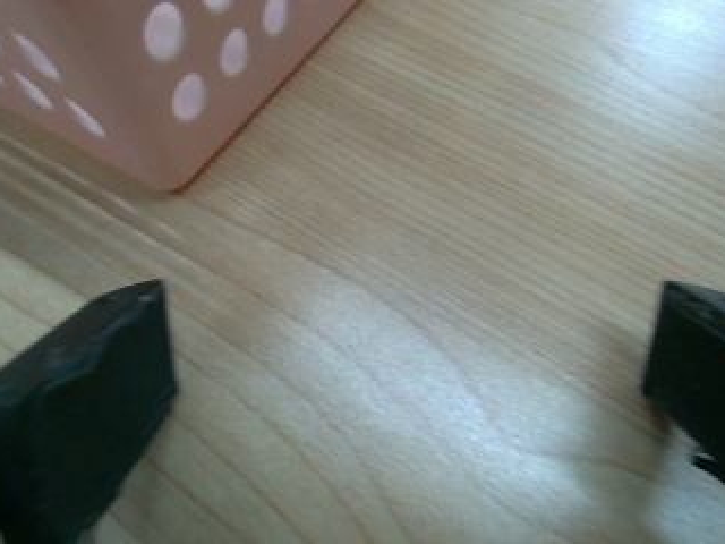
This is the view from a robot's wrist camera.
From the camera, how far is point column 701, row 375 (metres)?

I'd say 0.072 m.

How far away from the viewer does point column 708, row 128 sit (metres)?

0.124 m from the camera.

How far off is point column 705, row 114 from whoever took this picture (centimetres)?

Maybe 12.6 cm.

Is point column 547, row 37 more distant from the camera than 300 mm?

no

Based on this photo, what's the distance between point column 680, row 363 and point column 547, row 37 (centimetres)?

roughly 10.3 cm

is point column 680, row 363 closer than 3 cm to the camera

no

